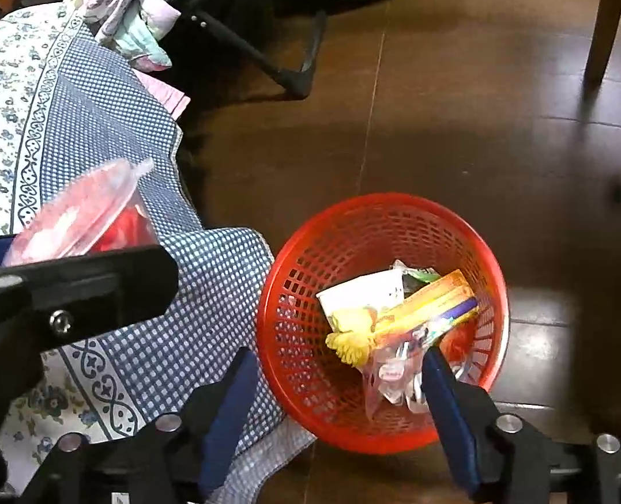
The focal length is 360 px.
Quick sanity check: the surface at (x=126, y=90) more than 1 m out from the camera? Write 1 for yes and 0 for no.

0

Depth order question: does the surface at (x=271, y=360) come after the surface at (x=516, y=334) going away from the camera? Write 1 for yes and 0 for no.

0

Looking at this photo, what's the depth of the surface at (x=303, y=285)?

The camera is 0.344 m from the surface at (x=303, y=285).

